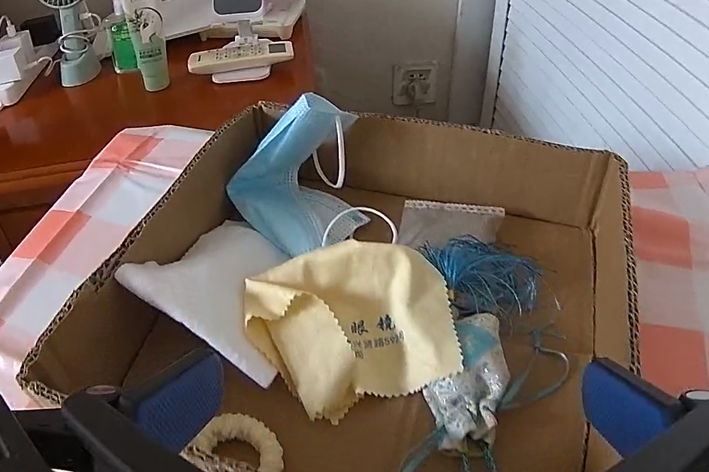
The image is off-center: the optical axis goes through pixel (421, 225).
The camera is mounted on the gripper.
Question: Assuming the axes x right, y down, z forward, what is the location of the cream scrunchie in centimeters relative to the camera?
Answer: (-7.0, 9.2, 23.6)

